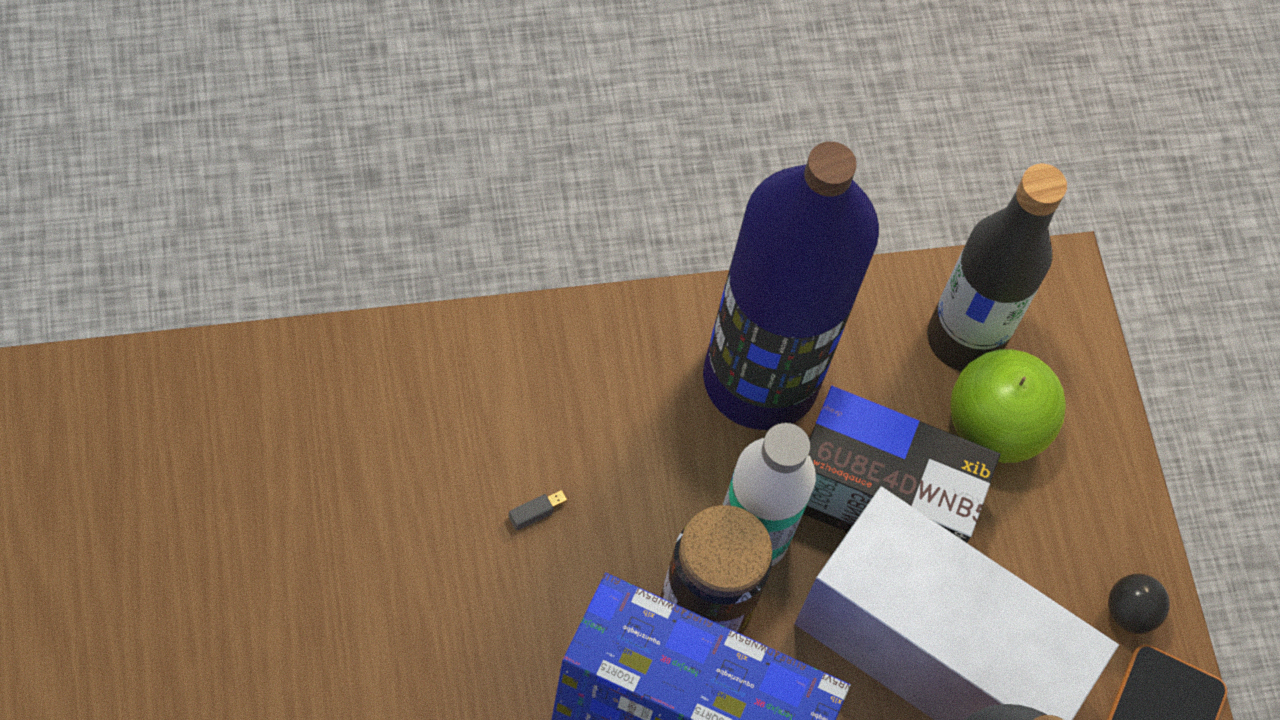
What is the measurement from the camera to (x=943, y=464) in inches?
58.77

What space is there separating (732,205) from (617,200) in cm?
12.7

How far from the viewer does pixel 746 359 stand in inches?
58.47

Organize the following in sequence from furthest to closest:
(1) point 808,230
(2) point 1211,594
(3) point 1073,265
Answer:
(2) point 1211,594, (3) point 1073,265, (1) point 808,230

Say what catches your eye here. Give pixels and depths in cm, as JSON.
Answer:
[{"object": "ball", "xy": [1138, 603], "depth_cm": 149.9}, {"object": "box", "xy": [947, 621], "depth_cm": 142.0}]

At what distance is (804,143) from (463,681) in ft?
3.55

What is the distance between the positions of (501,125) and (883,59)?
1.473 feet

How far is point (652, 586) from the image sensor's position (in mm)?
1515

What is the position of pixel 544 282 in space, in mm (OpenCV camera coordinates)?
(-102, -83, 2299)

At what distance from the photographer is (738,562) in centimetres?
139.9

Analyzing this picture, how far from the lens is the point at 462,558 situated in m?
1.51

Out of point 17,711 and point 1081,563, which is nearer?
point 17,711

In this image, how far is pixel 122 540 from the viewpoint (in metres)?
1.50

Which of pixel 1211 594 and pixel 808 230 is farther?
pixel 1211 594

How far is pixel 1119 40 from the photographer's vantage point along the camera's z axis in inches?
98.49

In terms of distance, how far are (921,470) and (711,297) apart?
228mm

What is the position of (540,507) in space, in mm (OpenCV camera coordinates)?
(-71, 105, 1519)

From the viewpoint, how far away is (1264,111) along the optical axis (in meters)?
2.48
